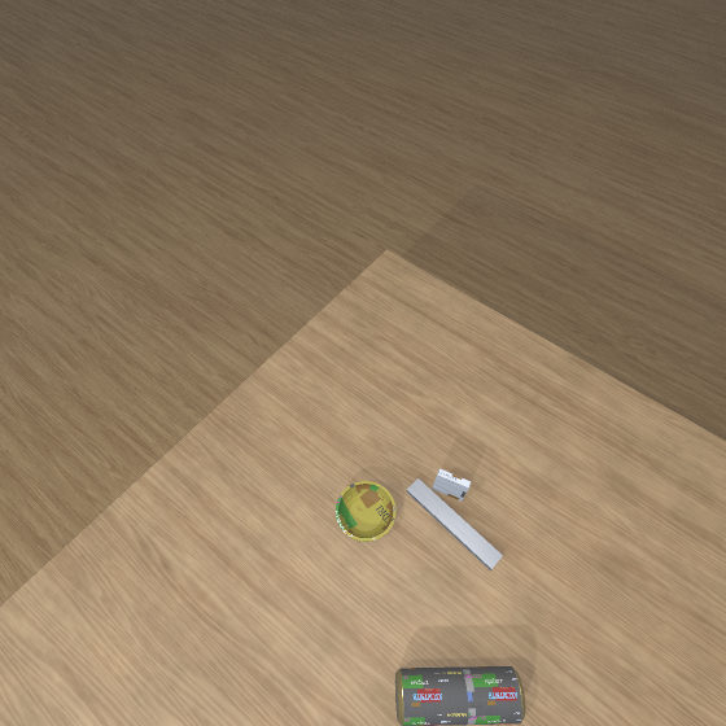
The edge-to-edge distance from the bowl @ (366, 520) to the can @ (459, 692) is 5.6 inches.
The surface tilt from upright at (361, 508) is 90°.
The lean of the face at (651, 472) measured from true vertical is 90°.
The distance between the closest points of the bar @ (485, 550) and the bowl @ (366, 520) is 1.1 inches.
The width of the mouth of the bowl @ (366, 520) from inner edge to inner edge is 2.8 inches.
